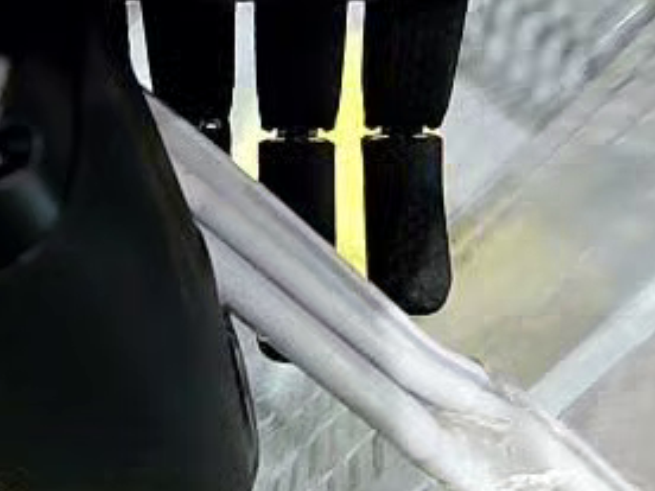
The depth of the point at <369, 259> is 0.143 meters.
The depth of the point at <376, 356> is 0.108 meters.
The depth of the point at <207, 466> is 0.091 meters.
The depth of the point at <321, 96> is 0.130 meters.
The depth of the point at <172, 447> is 0.084 meters.
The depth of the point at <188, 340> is 0.078 meters.
